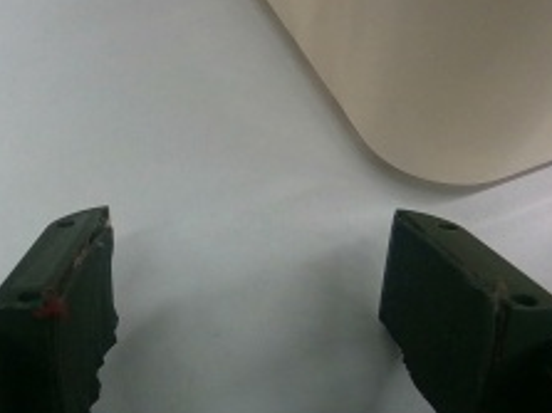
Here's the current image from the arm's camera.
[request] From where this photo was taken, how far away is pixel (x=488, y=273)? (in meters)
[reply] About 0.076 m.
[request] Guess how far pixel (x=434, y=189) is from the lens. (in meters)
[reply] About 0.133 m.
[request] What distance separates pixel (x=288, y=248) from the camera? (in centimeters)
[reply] About 12.3 cm.
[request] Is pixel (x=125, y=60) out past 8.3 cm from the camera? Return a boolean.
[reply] True
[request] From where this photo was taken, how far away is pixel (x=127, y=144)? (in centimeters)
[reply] About 13.7 cm.
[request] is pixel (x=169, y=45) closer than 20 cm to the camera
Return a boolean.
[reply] True
